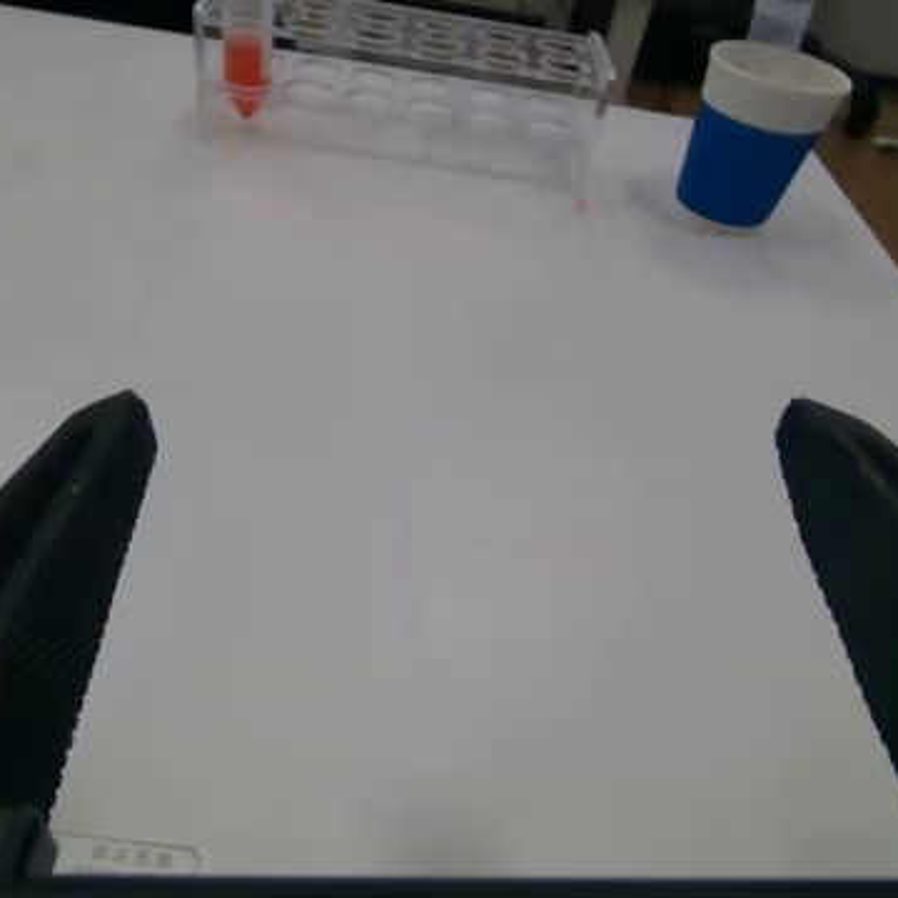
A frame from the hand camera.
Ignore everything else; how wide is the blue paper cup near (774, 91)? (Unit: mm) Tell me briefly.
Answer:
Side to side, the width of the blue paper cup near (774, 91) is about 65mm.
